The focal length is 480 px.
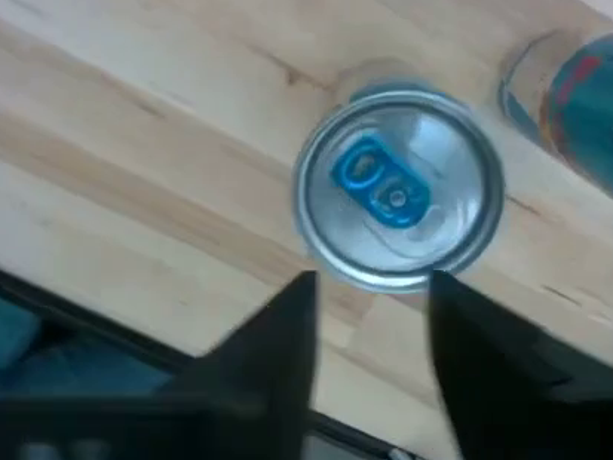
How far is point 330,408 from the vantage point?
1.040 feet

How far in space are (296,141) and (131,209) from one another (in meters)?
0.102

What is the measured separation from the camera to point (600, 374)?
6.0 cm

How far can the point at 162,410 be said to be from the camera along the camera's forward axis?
3.6cm

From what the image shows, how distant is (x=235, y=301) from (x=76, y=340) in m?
0.110

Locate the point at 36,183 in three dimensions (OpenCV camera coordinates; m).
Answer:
(-0.150, -0.026, 0.275)

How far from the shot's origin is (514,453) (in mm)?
65

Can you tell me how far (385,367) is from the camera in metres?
0.299

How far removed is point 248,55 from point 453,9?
3.91 inches

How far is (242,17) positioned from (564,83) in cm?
14.8

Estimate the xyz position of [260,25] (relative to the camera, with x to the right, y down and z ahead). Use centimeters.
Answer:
(-2.2, -9.8, 22.8)

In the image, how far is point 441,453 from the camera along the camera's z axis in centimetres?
32.2

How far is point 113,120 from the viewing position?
0.256 metres

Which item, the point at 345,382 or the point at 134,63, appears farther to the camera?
the point at 345,382

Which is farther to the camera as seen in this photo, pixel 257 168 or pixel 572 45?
pixel 257 168

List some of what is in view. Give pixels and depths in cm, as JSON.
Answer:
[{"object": "upright silver-blue can", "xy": [400, 193], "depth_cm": 11.5}]

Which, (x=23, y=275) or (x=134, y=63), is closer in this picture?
(x=134, y=63)

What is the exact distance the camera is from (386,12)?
0.219 m
